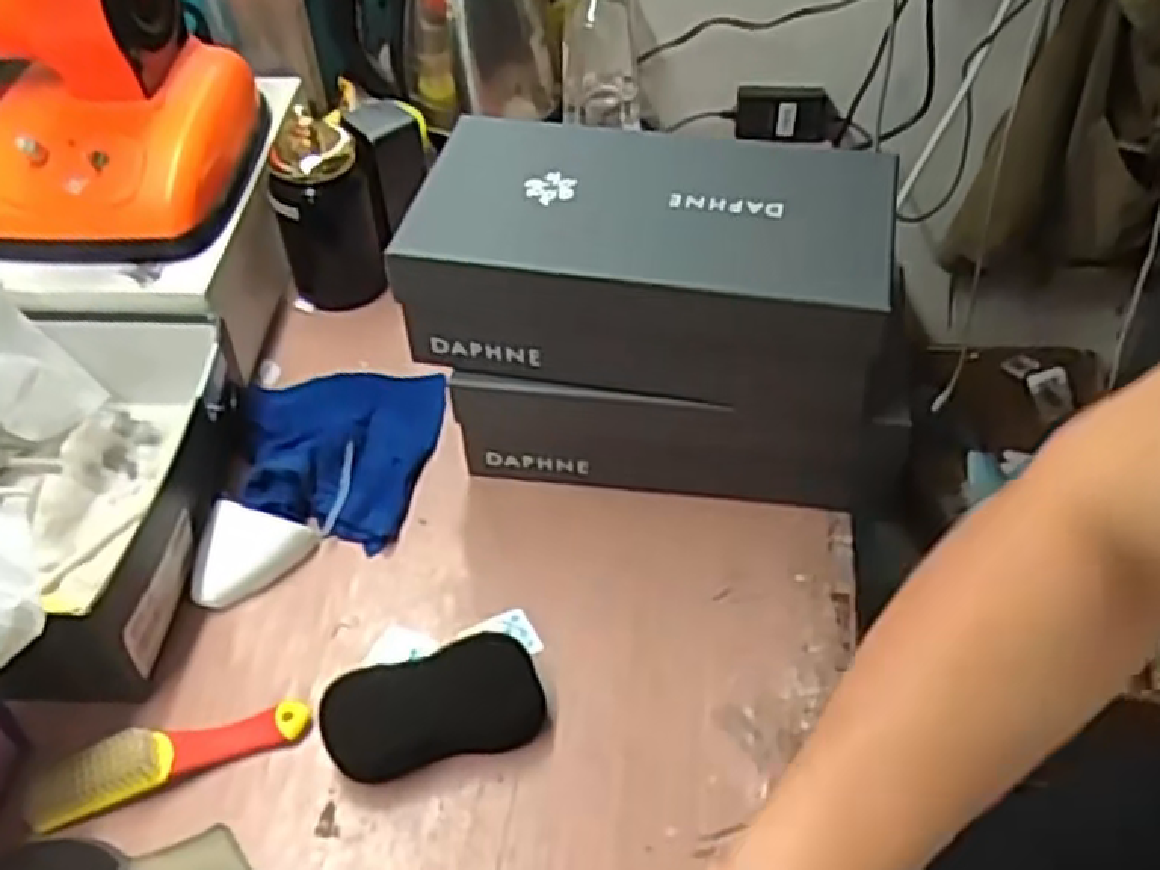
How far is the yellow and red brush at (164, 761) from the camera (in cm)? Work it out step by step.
Edge pixels: (25, 808), (308, 705)
Actual size parallel to the image plane ≈ 17.6 cm
Size in the image = √((308 − 25)² + (808 − 705)²) = 301 px
Focal length ≈ 1090 px
Depth = focal length × actual size / size in the image = 1090 × 17.6 / 301 = 63.7 cm
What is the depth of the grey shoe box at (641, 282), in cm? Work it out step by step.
Edge pixels: (387, 247), (892, 295)
Actual size parallel to the image plane ≈ 33.3 cm
Size in the image = √((892 − 387)² + (295 − 247)²) = 507 px
Depth = focal length × actual size / size in the image = 1090 × 33.3 / 507 = 71.6 cm
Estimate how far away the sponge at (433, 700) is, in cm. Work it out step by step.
Edge pixels: (323, 742), (539, 678)
Actual size parallel to the image plane ≈ 13.6 cm
Size in the image = √((539 − 323)² + (742 − 678)²) = 225 px
Depth = focal length × actual size / size in the image = 1090 × 13.6 / 225 = 65.9 cm
